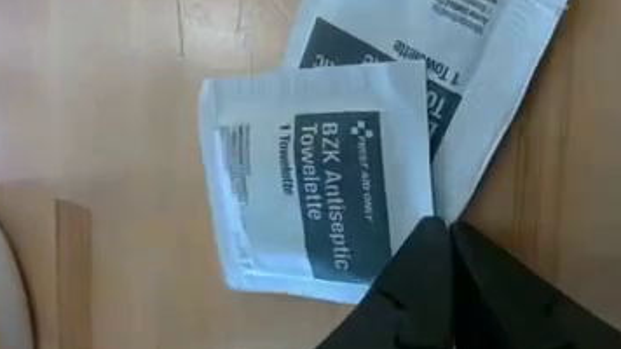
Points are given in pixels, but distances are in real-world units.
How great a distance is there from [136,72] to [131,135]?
19mm

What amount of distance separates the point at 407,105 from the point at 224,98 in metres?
0.05

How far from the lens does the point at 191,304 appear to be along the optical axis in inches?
6.55

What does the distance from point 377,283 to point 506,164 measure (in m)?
0.04

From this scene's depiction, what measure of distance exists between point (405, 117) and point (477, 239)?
28mm

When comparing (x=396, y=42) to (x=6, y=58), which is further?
(x=6, y=58)

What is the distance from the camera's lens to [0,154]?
23.2 cm

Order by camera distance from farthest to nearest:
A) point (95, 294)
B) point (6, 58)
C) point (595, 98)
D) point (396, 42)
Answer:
point (6, 58) > point (95, 294) > point (396, 42) > point (595, 98)

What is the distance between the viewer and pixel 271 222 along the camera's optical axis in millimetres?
132

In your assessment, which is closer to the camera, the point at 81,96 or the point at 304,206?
the point at 304,206

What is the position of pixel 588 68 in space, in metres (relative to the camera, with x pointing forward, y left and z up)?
(0.087, -0.046, 0.018)

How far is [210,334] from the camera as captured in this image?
0.16 metres

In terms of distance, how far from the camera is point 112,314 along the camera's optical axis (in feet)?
0.63

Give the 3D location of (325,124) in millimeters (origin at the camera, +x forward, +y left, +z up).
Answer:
(118, -3, 10)

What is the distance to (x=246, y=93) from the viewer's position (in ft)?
0.43

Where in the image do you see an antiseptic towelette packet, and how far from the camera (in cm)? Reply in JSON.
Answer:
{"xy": [316, 184], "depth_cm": 12.2}

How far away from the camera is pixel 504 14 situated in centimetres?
9.5

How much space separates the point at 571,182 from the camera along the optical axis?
0.301 ft
